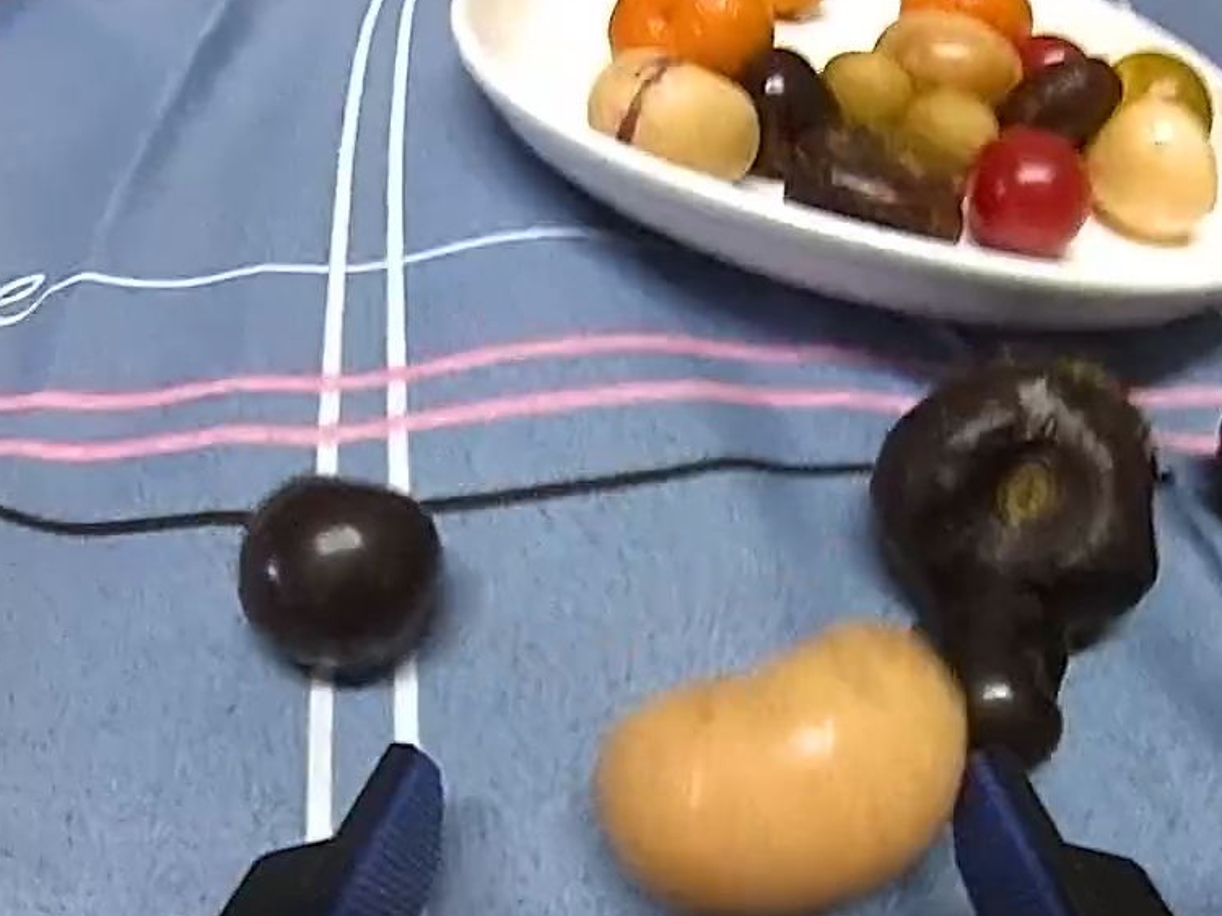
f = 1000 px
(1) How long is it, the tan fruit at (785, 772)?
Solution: 47 millimetres.
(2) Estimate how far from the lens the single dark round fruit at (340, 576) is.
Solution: 132 millimetres.
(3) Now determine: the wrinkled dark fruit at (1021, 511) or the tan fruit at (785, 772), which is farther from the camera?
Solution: The wrinkled dark fruit.
